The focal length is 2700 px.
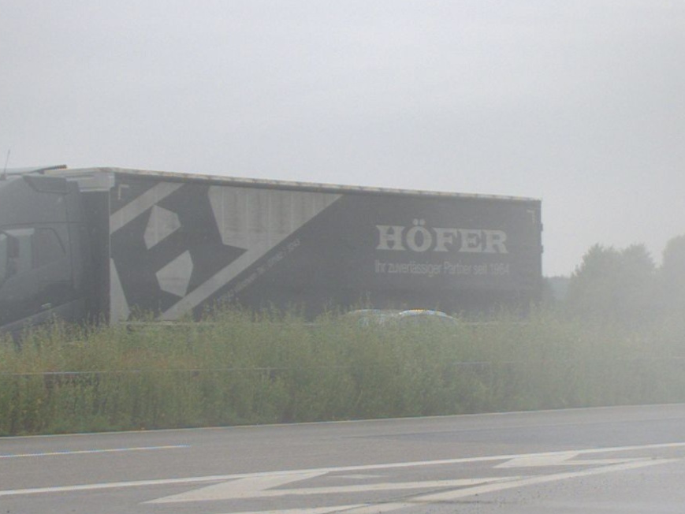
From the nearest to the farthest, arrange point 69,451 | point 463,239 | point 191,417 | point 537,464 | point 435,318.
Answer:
point 537,464 < point 69,451 < point 191,417 < point 435,318 < point 463,239

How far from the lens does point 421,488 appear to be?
21.6m

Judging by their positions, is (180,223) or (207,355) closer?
(207,355)

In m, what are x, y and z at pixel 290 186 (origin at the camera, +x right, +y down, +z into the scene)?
(-0.95, -1.28, 49.68)

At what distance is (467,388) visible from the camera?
39572 mm

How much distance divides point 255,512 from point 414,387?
19792 mm

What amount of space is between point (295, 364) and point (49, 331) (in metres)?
3.40

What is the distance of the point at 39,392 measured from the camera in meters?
32.8

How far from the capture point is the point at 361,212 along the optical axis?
51.2 metres

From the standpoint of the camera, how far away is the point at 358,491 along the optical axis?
69.6 ft

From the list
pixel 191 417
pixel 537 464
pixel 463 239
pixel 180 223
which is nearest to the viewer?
pixel 537 464

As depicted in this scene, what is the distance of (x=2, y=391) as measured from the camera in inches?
1272

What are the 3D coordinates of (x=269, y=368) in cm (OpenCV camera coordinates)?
(-99, 150, 3659)

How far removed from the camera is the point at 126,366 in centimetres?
3449

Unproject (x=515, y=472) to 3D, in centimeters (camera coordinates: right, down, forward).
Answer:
(154, 191, 2406)

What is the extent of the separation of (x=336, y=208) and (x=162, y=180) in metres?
4.40

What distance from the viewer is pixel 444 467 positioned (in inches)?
977

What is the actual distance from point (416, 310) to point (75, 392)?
9.81 meters

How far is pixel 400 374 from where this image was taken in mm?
38327

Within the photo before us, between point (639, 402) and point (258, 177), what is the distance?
9038 mm

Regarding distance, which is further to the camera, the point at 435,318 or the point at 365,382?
the point at 435,318

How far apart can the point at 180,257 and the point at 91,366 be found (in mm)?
12337

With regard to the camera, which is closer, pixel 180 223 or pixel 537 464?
pixel 537 464
